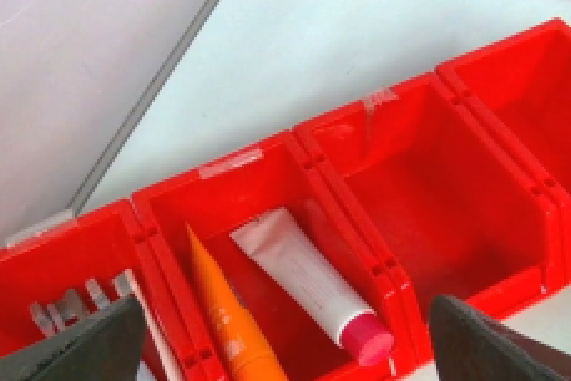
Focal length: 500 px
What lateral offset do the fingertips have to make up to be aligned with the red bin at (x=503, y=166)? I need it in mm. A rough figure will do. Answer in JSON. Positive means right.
{"right_mm": 146}
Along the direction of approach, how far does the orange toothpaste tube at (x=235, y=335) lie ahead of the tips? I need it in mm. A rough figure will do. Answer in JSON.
{"value_mm": 71}
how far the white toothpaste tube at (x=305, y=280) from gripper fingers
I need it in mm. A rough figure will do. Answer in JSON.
{"value_mm": 182}
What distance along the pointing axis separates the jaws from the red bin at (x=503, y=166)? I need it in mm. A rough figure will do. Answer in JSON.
{"value_mm": 175}
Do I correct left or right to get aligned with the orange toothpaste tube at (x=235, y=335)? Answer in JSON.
{"value": "left"}
